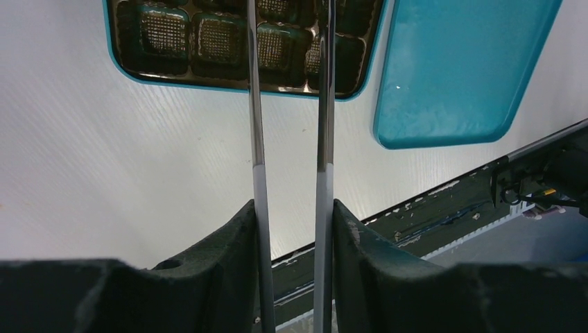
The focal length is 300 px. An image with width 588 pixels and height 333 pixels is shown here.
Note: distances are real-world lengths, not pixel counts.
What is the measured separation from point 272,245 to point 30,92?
27.0 centimetres

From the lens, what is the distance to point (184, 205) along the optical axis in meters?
0.310

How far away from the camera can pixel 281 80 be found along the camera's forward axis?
22.7cm

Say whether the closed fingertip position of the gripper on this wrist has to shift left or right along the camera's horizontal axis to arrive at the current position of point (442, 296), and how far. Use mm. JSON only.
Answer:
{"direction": "right", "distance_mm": 21}

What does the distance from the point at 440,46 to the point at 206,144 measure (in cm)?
25.1

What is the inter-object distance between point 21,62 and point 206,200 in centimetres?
18.2

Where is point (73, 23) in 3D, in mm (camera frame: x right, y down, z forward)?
(-164, -105, 216)

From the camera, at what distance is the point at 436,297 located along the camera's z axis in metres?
0.041

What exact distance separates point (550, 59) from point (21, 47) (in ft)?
1.677

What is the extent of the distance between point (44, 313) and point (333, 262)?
0.333 feet

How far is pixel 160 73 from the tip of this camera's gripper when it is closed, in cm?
13.2

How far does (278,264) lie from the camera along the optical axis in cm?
38.5

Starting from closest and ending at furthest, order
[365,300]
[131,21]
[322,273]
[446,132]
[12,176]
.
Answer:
[365,300]
[322,273]
[131,21]
[12,176]
[446,132]

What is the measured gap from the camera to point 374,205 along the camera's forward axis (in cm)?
38.2

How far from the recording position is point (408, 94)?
0.314 m

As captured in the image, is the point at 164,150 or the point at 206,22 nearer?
the point at 206,22

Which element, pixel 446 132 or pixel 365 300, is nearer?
pixel 365 300

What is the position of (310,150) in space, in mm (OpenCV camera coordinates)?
(13, -19, 319)

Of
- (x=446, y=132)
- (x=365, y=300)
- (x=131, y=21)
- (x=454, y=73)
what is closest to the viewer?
(x=365, y=300)

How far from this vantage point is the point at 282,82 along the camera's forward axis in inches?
8.93

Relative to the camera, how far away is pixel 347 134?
0.322 meters

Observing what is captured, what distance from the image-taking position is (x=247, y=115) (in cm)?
28.3

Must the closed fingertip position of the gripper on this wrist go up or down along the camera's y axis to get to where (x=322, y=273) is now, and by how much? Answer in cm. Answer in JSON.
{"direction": "down", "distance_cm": 2.3}

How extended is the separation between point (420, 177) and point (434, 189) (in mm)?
35

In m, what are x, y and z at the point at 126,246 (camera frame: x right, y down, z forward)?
(-0.182, 0.083, 0.314)

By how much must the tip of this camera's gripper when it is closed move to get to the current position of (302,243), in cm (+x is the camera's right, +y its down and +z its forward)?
(0.7, 7.8, 23.1)
